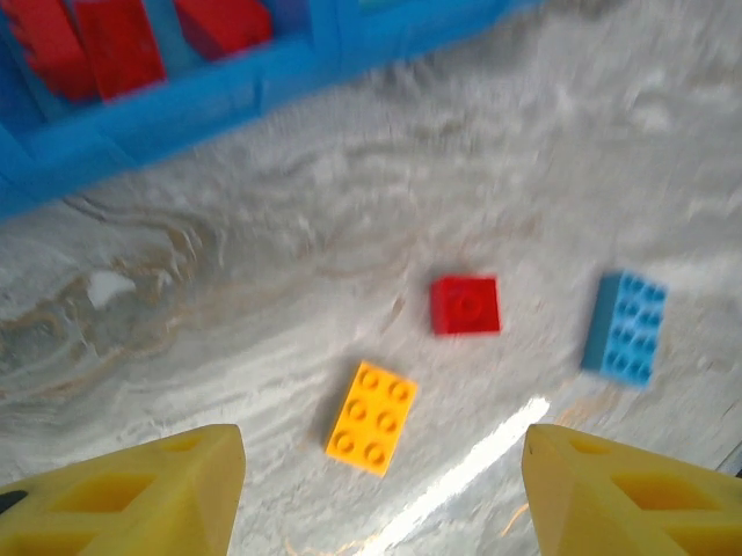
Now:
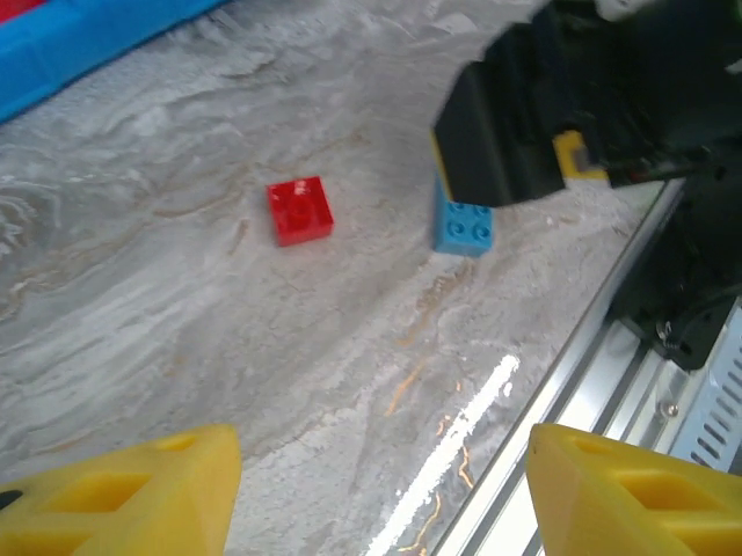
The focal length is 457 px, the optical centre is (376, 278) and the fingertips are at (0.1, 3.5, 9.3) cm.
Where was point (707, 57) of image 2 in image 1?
out of view
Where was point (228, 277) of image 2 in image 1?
[376, 356]
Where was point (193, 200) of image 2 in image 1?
[355, 264]
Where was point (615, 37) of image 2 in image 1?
out of view
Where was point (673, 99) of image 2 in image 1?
out of view
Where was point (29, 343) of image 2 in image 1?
[174, 384]
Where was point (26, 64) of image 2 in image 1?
[248, 96]
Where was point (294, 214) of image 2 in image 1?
[459, 309]
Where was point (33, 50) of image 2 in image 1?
[260, 85]
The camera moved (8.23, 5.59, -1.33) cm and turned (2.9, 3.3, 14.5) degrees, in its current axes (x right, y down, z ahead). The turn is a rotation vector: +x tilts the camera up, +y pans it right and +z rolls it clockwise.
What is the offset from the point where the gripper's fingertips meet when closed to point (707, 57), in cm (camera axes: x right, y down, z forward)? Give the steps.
Same point in image 1: out of view, so can't triangulate
Depth ≈ 13.5 cm
Right of the camera = (x - centre x) × depth / focal length = (707 - 376) × 13.5 / 457 = 9.8 cm
Down from the camera = (y - centre y) × depth / focal length = (57 - 278) × 13.5 / 457 = -6.5 cm
From the fingertips = (right, down, depth) - fingertips = (9.8, -6.5, 13.5) - (0.1, 3.5, 9.3) = (9.7, -10.0, 4.2) cm
If I closed now, would that point be between the fingertips? no
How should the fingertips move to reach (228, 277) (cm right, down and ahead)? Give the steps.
Same point in image 1: (376, 356)
Lens distortion: small
With the camera's turn undone = (376, 356) rotated by (-2.9, -3.3, -14.5) degrees = (372, 381)
Shift in x = 372 - 228 = 144 px
Pixels from centre = 372 - 376 = -4 px
Depth = (focal length × move right - pixels from centre × move ahead) / shift = (457 × 8.23 - (-4) × (-1.33)) / 144 = (3761.11 - 5.32) / 144 = 3755.79 / 144 = 26.1 cm
Right of the camera = (x - centre x) × depth / focal length = (228 - 376) × 26.1 / 457 = -8.5 cm
Down from the camera = (y - centre y) × depth / focal length = (277 - 278) × 26.1 / 457 = -0.1 cm
From the fingertips = (right, down, depth) - fingertips = (-8.5, -0.1, 26.1) - (0.1, 3.5, 9.3) = (-8.6, -3.6, 16.8) cm
If I closed now, would that point be between the fingertips? no
